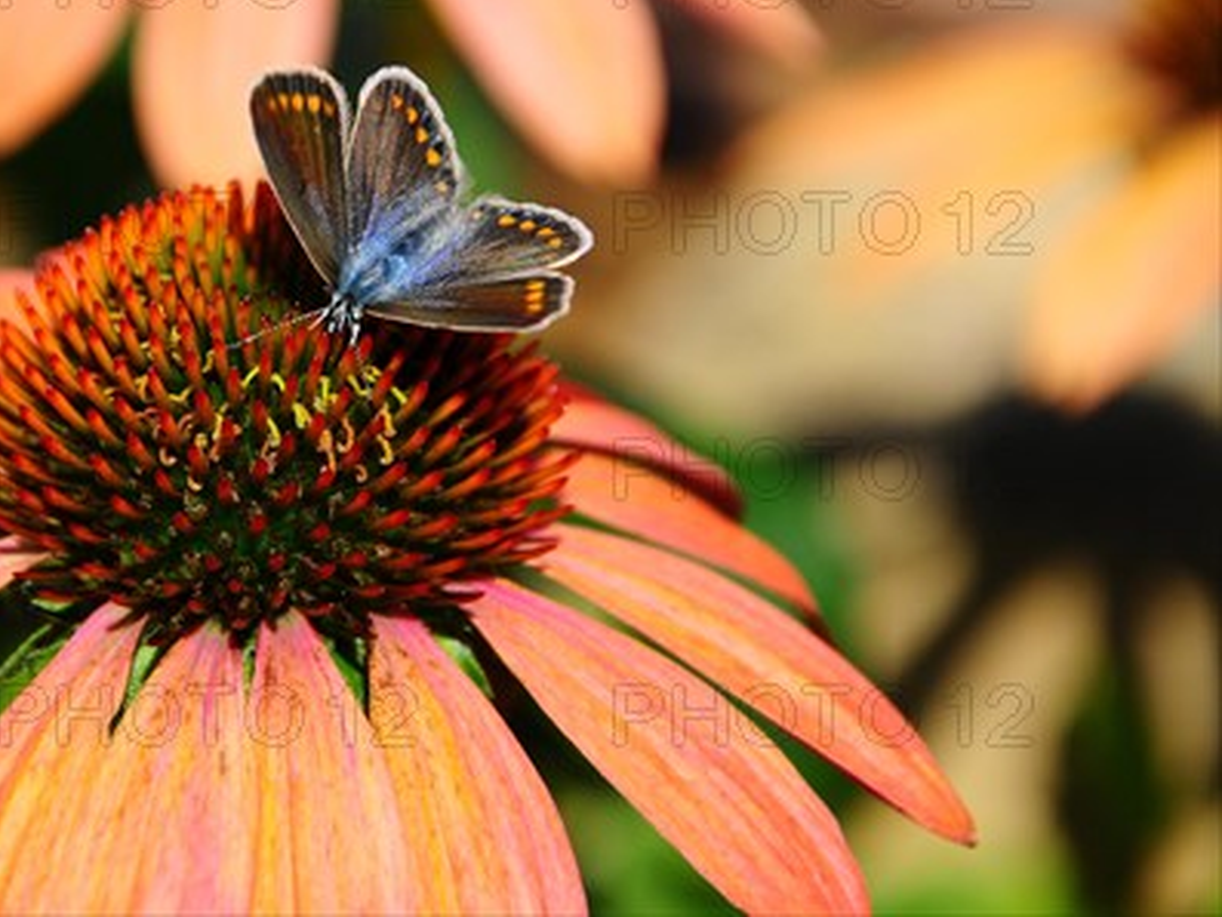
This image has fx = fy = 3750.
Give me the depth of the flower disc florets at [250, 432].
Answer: Around 21.6 centimeters
